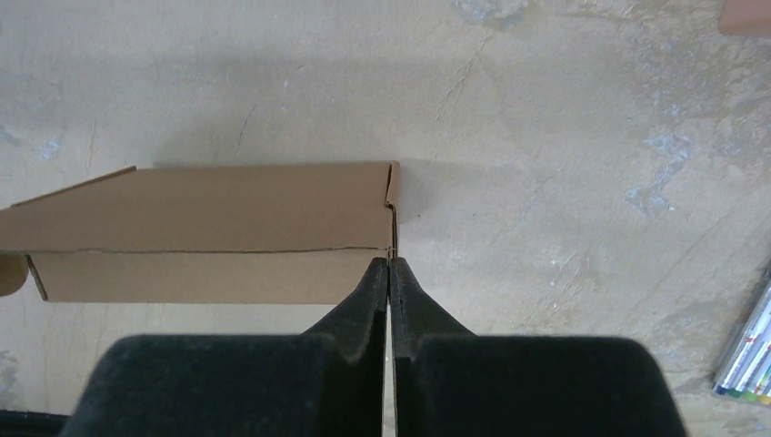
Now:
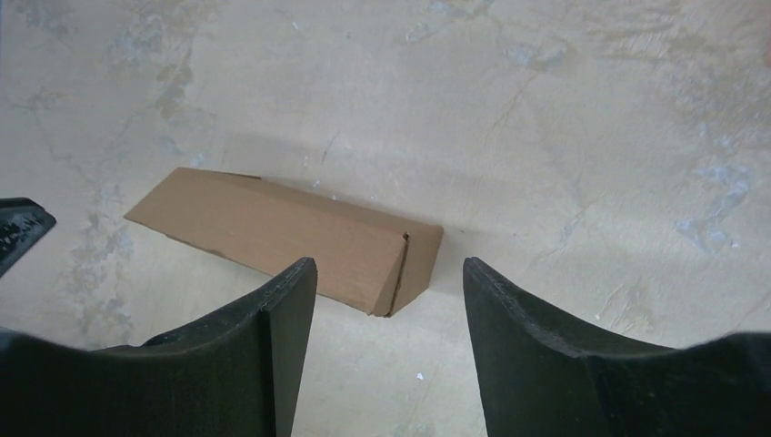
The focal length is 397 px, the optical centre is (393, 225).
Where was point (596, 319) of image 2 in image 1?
[551, 285]
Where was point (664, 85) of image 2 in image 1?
[625, 49]
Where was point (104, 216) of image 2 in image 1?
out of view
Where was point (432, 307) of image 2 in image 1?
hidden
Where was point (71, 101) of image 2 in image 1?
out of view
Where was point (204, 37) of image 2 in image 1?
out of view
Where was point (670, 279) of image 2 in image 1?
[616, 243]
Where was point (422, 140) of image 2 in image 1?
[364, 115]
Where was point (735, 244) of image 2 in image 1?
[671, 208]
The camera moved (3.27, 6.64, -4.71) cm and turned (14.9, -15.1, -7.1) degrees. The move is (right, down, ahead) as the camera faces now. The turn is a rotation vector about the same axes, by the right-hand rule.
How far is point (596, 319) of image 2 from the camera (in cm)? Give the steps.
In image 1: (551, 285)
Lens distortion: small
Corrected for the turn = (551, 285) rotated by (-14.9, 15.1, 7.1) degrees = (695, 451)
Shift in y = 451 - 319 = 132 px
Pixels from centre = 451 - 225 = 226 px
Depth = (focal length × move down - pixels from centre × move ahead) / shift = (397 × 6.64 - 226 × (-4.71)) / 132 = (2636.08 - (-1064.46)) / 132 = 3700.54 / 132 = 28.0 cm
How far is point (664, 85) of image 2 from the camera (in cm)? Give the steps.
In image 1: (625, 49)
Lens distortion: small
Corrected for the turn = (625, 49) rotated by (-14.9, 15.1, 7.1) degrees = (786, 178)
Shift in x = 786 - 664 = 122 px
Pixels from centre = 786 - 393 = 393 px
Depth = (focal length × move right - pixels from centre × move ahead) / shift = (397 × 3.27 - 393 × (-4.71)) / 122 = (1298.19 - (-1851.03)) / 122 = 3149.22 / 122 = 25.8 cm
